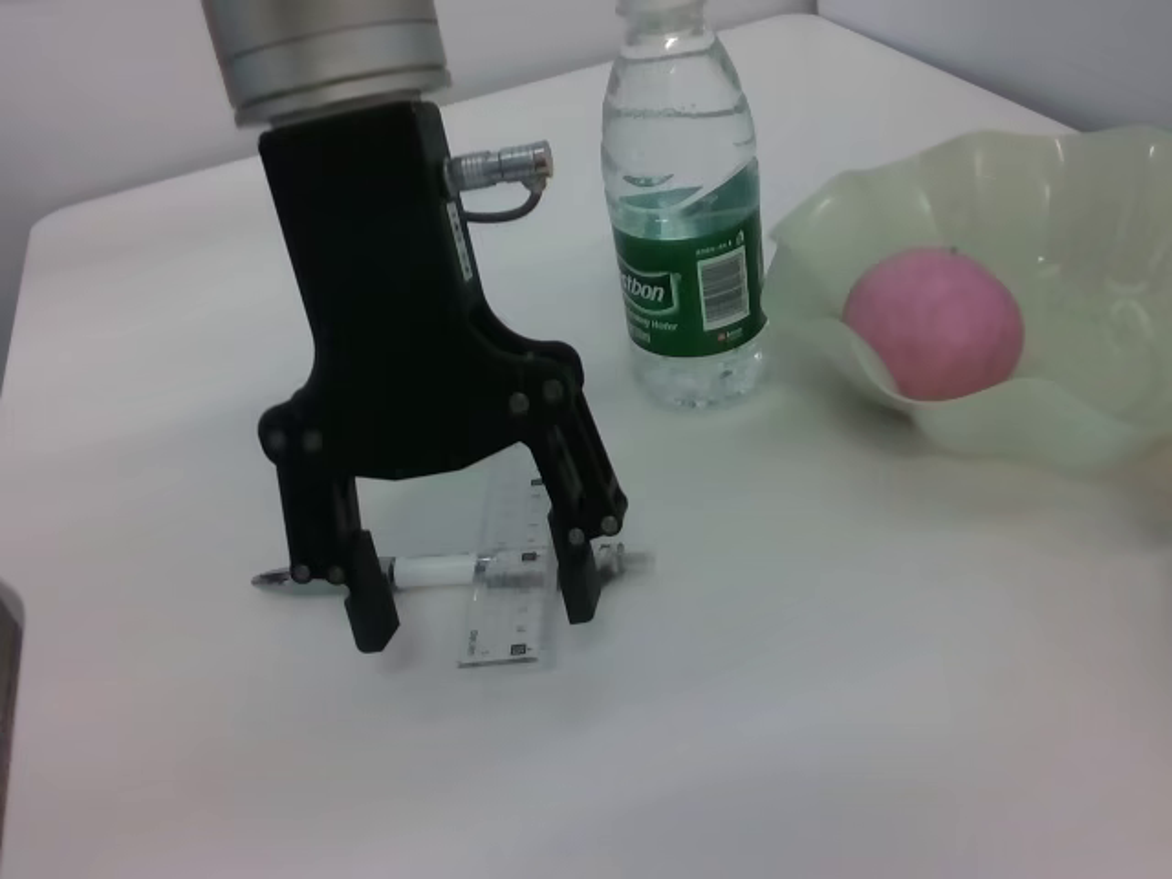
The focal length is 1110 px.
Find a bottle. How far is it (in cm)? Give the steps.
Position in the image: (685, 217)
Opposite edges: (608, 209), (758, 195)
Span in the image = sqrt((758 - 608)^2 + (209 - 195)^2) = 151 px
Actual span: about 5.7 cm
Distance = focal length * actual span / span in the image = 1110 * 5.7 / 151 = 41.9 cm
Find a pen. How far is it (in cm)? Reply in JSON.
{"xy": [434, 568], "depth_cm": 40.2}
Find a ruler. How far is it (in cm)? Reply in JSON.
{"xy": [513, 592], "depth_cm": 39.5}
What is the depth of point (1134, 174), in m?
0.479
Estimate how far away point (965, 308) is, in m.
0.405
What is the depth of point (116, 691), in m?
0.386
